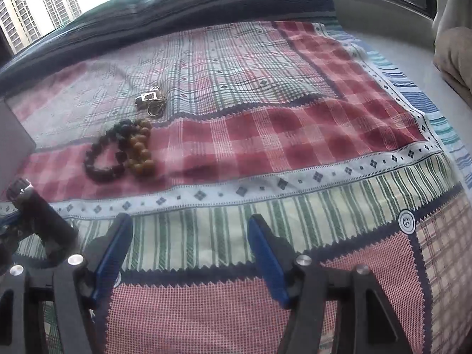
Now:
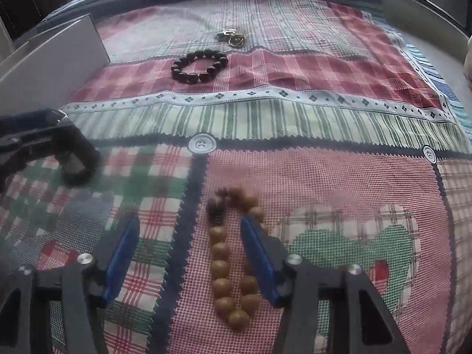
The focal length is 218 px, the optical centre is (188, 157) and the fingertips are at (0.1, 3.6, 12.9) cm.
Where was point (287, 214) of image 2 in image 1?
out of view
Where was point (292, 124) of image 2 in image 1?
[206, 247]
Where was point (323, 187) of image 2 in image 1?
[239, 334]
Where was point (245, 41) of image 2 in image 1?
[165, 106]
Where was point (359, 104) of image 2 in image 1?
[309, 183]
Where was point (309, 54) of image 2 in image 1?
[244, 112]
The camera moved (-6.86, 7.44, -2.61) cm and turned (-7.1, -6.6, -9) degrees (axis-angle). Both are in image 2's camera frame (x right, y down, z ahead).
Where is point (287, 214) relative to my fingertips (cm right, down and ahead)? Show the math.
Same point in image 1: out of view, so can't triangulate
Estimated depth ≈ 12.8 cm
Right of the camera ≈ 6.4 cm
Down from the camera ≈ 3.7 cm
From the fingertips = (right, down, depth) - fingertips = (6.4, 3.7, 12.8) - (0.1, 3.6, 12.9) = (6.3, 0.1, -0.1) cm
Between the fingers? no
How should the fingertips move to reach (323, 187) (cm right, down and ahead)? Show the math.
Same point in image 1: (239, 334)
Lens distortion: too large to triangulate
Estimated depth ≈ 13.2 cm
Right of the camera ≈ 9.6 cm
Down from the camera ≈ 2.1 cm
From the fingertips = (right, down, depth) - fingertips = (9.6, 2.1, 13.2) - (0.1, 3.6, 12.9) = (9.5, -1.5, 0.3) cm
Between the fingers? no
